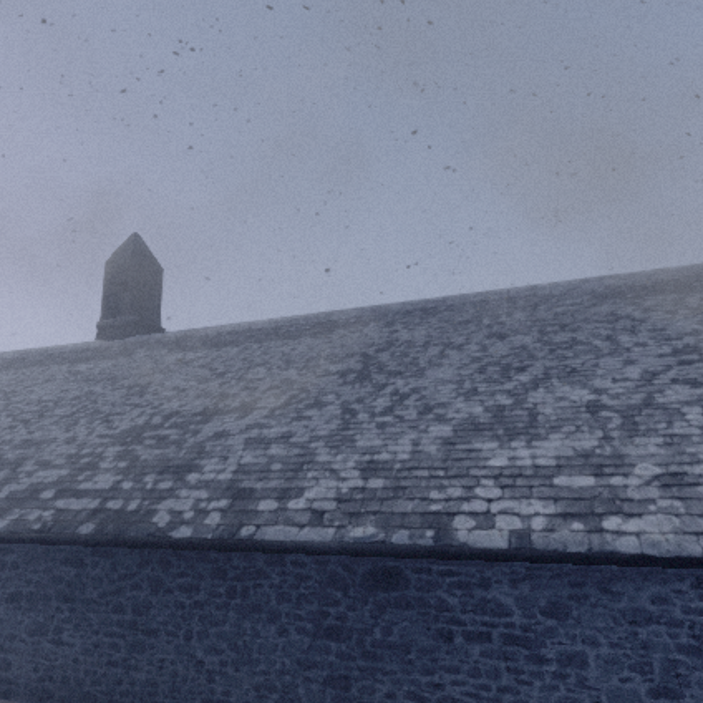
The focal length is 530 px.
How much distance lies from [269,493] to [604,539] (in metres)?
5.09

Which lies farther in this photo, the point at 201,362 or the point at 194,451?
the point at 201,362

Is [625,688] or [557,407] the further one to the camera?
[557,407]

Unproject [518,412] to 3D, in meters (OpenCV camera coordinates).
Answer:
(2.91, 1.12, 9.32)

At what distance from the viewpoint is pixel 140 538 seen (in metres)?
8.34

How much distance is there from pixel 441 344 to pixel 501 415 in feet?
11.5

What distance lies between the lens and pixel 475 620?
262 inches

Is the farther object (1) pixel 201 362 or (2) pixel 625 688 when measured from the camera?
(1) pixel 201 362

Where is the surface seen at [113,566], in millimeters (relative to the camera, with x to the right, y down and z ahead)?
(-4082, 3702, 8583)

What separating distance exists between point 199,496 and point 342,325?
742 centimetres

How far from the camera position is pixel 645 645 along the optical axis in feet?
19.8

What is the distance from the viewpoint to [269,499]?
8.58m

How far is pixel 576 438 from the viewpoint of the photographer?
8354mm

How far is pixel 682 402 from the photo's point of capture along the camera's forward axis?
28.3ft

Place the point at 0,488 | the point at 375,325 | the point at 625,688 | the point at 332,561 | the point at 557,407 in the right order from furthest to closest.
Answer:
1. the point at 375,325
2. the point at 0,488
3. the point at 557,407
4. the point at 332,561
5. the point at 625,688

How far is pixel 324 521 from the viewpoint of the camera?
7828 mm

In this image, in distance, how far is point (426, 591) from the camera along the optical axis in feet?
22.8

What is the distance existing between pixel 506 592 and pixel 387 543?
1683 millimetres

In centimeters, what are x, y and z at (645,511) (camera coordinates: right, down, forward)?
(381, 211, 676)

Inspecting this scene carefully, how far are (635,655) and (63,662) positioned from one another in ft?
29.1

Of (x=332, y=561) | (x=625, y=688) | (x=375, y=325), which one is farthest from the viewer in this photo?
(x=375, y=325)

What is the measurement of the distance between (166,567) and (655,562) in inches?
279

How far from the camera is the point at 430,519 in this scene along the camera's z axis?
24.3 ft
